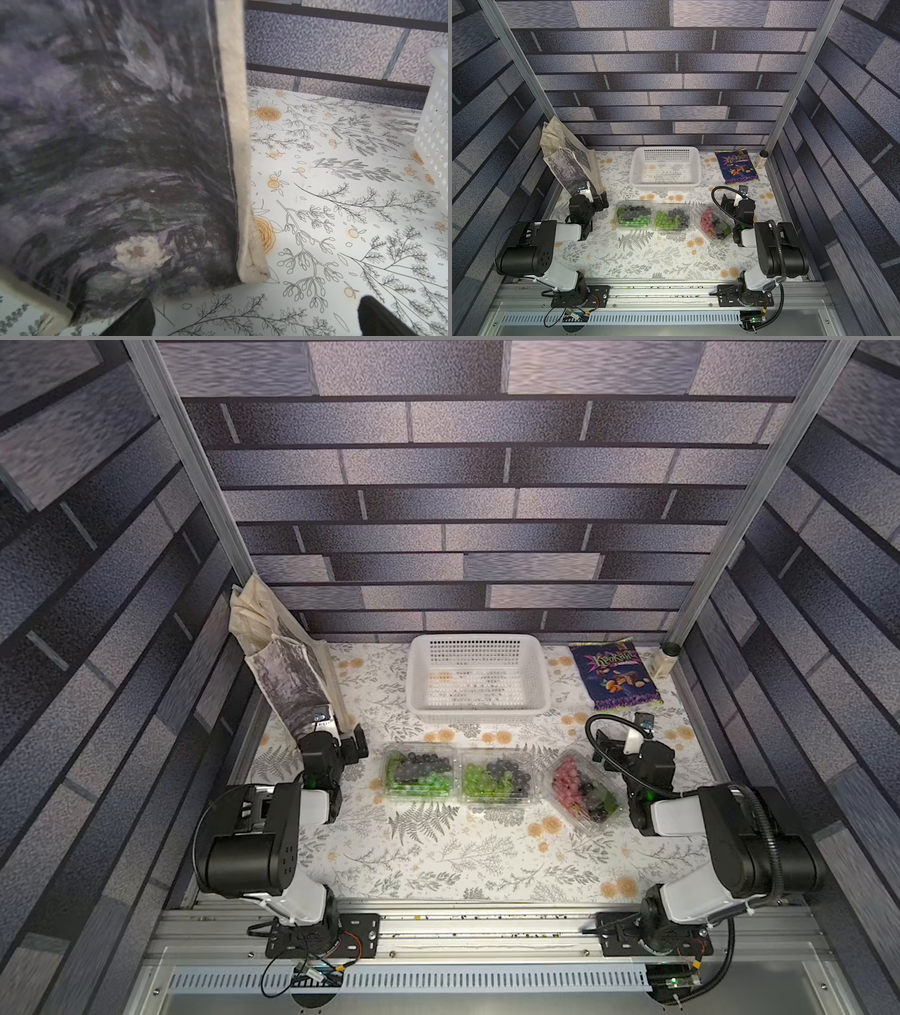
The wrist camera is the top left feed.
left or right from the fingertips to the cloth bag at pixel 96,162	left
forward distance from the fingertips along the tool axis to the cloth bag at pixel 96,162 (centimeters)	4
